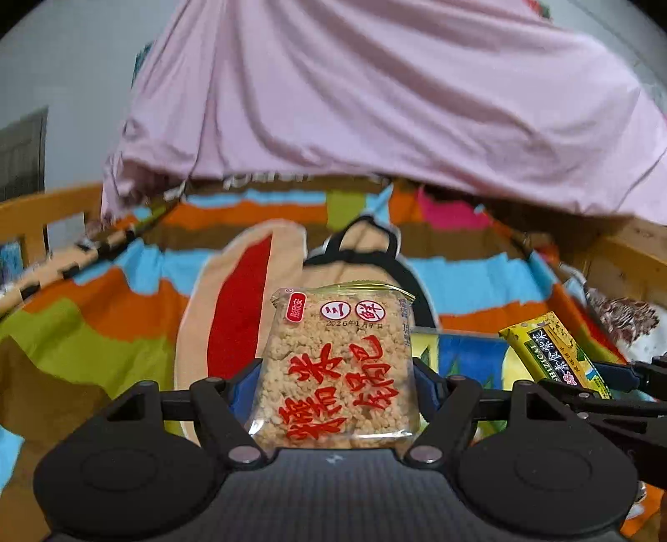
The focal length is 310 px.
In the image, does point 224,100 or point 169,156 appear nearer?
point 169,156

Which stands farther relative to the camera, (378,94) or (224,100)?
(224,100)

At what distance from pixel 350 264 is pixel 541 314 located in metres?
0.302

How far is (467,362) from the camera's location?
324 mm

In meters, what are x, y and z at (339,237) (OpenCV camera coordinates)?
(0.005, -0.070, 0.412)

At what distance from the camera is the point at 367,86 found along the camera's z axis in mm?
541

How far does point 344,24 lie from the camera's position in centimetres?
50.3

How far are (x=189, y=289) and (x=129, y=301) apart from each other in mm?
76

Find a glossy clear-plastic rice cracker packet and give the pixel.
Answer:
(338,367)

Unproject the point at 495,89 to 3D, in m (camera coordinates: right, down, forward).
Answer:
(0.322, -0.403, 0.462)

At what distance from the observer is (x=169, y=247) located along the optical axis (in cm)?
38.7

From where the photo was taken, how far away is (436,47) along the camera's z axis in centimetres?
48.4

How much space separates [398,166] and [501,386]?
16.30 inches

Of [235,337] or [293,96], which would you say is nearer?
[235,337]

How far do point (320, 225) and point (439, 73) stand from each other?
41.7cm

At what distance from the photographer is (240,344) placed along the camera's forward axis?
1.025 ft

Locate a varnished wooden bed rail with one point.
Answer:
(42,209)

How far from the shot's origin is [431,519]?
0.132 ft

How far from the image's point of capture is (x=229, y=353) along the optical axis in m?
0.302
